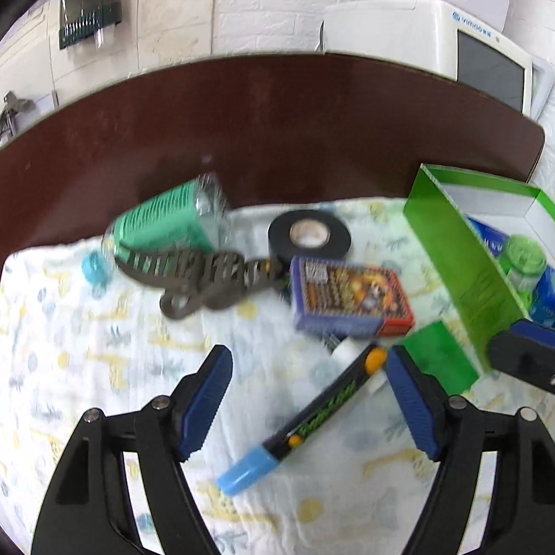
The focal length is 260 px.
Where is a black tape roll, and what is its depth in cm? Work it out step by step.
Position in the image: (309, 237)
Endpoints: (269, 242), (347, 230)
Size in pixels = √((347 − 269)² + (242 − 230)²) = 79 px
Actual size ≈ 7.2 cm
Depth = focal length × actual size / size in pixels = 260 × 7.2 / 79 = 23.7 cm
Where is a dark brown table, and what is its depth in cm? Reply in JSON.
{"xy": [268, 128], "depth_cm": 18.5}
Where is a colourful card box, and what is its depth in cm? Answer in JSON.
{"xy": [350, 301], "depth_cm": 18.1}
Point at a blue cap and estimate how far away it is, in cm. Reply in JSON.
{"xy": [248, 470], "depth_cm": 11.8}
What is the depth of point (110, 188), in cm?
17.3
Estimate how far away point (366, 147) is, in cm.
22.0
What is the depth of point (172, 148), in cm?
17.1
